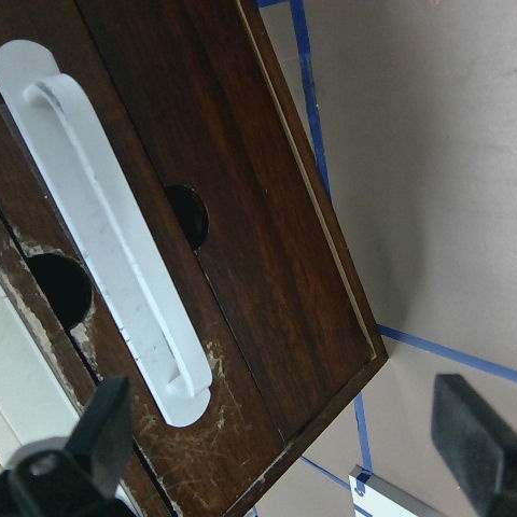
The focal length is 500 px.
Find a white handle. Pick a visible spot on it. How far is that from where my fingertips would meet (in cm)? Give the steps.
Where the fingertips would meet: pixel (280, 379), depth ~ 15.9 cm
White handle: pixel (111, 269), depth ~ 23.5 cm
Ahead = object depth - fingertip depth = 23.5 - 15.9 = 7.6 cm
Right of the fingertips ~ -7.3 cm
Down from the fingertips ~ -3.3 cm
Straight-line distance = sqrt(ahead**2 + right**2 + down**2) = sqrt(7.6**2 + (-7.3)**2 + (-3.3)**2) = 11.0 cm
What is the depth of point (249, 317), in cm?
29.9
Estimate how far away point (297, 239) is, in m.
0.323
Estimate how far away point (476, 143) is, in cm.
25.5
